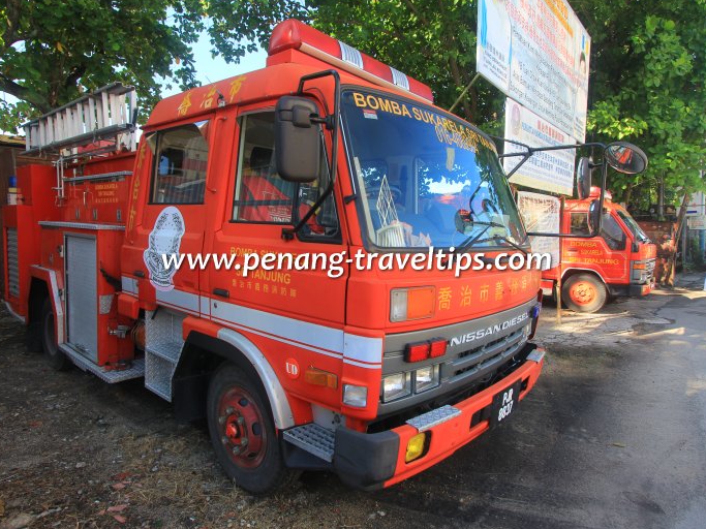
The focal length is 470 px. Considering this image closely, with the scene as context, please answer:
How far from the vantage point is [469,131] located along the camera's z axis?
3297 millimetres

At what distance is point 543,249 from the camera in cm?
737

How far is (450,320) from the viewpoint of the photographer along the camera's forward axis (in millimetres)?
2520

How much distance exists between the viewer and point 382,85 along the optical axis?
3322 mm

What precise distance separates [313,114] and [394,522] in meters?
2.27

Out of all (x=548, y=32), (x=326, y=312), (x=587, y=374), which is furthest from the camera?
(x=548, y=32)

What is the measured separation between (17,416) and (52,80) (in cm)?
765

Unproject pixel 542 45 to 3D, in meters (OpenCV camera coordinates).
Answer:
(2.68, -3.09, 6.66)

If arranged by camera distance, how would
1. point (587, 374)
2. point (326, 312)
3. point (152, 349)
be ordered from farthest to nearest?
point (587, 374) → point (152, 349) → point (326, 312)

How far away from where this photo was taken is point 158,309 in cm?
350

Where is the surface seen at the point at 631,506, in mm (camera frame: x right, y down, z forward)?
(1720, 1499, 2917)

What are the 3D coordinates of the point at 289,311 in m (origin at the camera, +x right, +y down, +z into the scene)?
(-0.33, 0.25, 2.52)

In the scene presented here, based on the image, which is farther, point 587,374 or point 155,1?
point 155,1

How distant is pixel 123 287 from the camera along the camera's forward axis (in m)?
3.83

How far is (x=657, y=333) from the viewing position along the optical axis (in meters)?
7.67

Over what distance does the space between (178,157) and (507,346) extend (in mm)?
2668

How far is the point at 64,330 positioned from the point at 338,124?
3835mm

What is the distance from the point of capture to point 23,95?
8412mm

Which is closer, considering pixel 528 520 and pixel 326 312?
pixel 326 312

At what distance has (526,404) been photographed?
179 inches

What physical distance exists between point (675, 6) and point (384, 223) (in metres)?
10.3

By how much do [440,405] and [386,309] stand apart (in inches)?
33.3

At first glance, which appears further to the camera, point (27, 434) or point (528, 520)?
point (27, 434)
